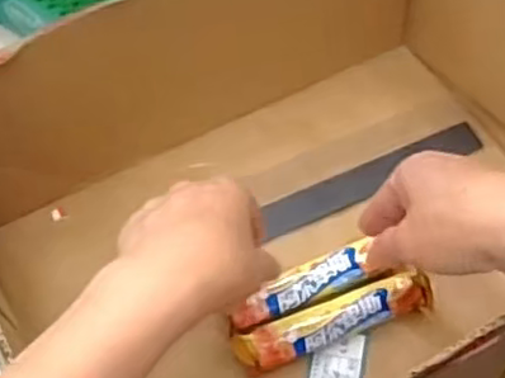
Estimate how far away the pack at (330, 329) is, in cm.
51.6
